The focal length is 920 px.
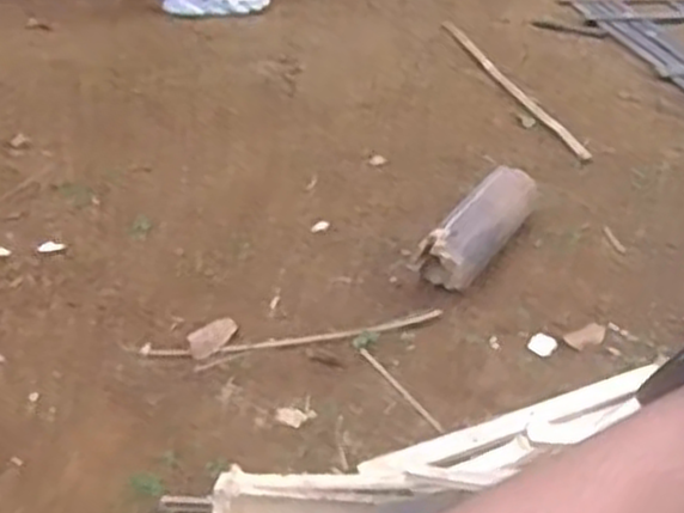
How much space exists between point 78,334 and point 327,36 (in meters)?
1.34

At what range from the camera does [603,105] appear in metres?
2.27

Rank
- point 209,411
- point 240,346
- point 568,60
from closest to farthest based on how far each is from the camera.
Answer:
point 209,411 < point 240,346 < point 568,60

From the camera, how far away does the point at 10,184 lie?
1.80 metres

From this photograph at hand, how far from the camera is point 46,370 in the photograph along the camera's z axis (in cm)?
138.0

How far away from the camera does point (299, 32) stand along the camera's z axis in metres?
2.51

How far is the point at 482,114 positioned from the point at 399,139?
23.3cm

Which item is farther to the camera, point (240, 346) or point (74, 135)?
point (74, 135)

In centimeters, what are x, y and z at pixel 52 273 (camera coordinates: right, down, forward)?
(-45.9, 2.8, 157.1)

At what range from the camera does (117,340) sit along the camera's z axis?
4.697 feet

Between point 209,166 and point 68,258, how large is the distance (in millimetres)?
375

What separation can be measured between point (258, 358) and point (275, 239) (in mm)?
330

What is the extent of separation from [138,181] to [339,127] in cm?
45.4

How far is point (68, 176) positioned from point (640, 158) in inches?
47.09

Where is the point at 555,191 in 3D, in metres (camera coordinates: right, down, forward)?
(0.429, -0.131, 1.827)

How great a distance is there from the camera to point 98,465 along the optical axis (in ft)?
3.99

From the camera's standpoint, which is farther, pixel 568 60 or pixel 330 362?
pixel 568 60

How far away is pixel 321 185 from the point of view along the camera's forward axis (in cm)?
181.5

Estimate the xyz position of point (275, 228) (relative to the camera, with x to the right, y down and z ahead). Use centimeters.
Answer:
(-11.6, -4.9, 170.9)

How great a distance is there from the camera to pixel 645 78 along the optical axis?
7.961 ft

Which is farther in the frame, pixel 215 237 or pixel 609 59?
pixel 609 59

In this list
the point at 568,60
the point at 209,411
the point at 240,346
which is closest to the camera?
the point at 209,411

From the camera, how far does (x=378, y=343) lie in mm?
1440
